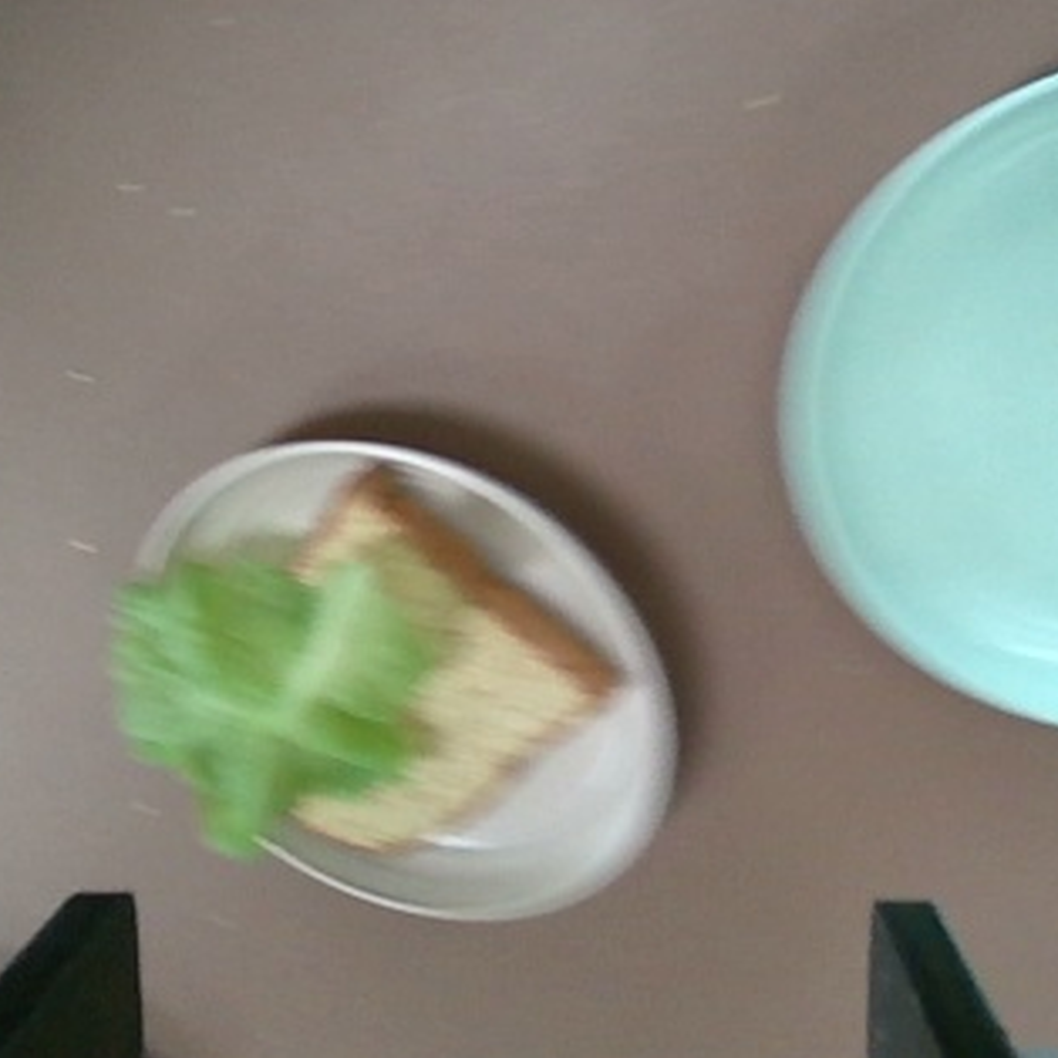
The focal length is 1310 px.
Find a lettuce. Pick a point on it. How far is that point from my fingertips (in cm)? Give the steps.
Where the fingertips would meet: pixel (519, 934), depth ~ 16.4 cm
Lettuce: pixel (271, 682), depth ~ 44.8 cm
Ahead = object depth - fingertip depth = 44.8 - 16.4 = 28.4 cm
Right of the fingertips ~ -10.4 cm
Down from the fingertips ~ 1.7 cm
Total distance = sqrt(ahead**2 + right**2 + down**2) = sqrt(28.4**2 + (-10.4)**2 + 1.7**2) = 30.3 cm
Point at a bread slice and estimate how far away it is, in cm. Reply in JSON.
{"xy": [517, 675], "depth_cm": 44.2}
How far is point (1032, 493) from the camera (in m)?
0.382
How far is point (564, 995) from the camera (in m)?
0.536
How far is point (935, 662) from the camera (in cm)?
39.6
